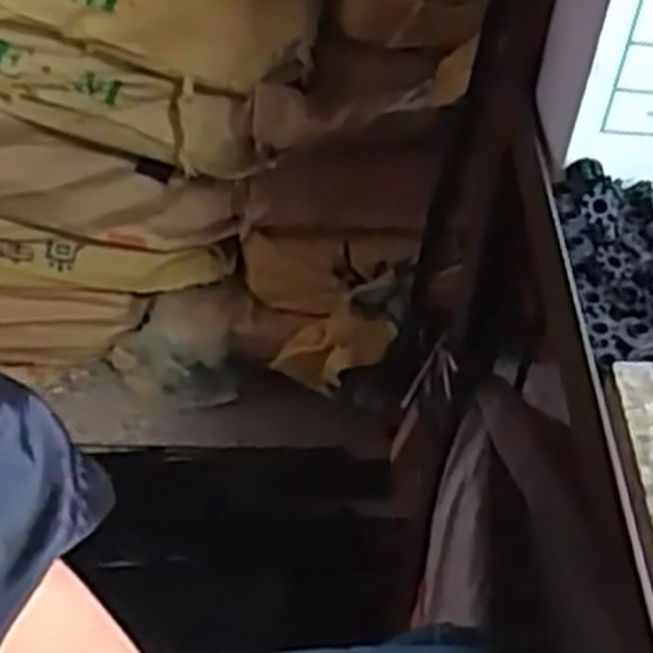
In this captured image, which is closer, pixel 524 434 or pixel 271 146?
pixel 524 434

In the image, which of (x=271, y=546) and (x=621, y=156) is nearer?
(x=621, y=156)

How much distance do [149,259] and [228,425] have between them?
245 mm

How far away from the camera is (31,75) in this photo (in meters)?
1.125

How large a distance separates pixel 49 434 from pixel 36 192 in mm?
1001

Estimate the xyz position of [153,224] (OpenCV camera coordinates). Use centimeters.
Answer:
(-21.5, -12.8, 130.3)

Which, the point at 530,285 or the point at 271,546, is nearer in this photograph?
the point at 530,285

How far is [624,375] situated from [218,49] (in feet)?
2.422

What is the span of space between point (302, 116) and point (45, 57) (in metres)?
0.290

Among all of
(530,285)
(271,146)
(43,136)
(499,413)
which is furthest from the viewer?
(43,136)

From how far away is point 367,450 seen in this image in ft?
4.425

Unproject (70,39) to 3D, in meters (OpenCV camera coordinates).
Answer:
(-0.262, -0.293, 1.061)

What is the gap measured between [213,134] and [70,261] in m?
0.314

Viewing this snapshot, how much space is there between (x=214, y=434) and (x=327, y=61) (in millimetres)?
549

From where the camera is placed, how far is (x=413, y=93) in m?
1.090

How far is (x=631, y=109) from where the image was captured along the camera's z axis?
0.505 metres

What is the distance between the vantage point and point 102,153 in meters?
1.228

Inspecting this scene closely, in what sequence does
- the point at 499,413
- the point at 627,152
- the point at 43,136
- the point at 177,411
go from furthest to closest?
the point at 177,411 > the point at 43,136 > the point at 499,413 > the point at 627,152

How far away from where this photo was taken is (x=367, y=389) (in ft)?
4.326

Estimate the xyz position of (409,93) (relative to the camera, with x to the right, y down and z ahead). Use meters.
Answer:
(0.088, -0.248, 1.087)

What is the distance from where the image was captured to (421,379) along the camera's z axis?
0.882m

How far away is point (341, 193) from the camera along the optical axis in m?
1.283

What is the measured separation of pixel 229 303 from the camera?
137.9 cm
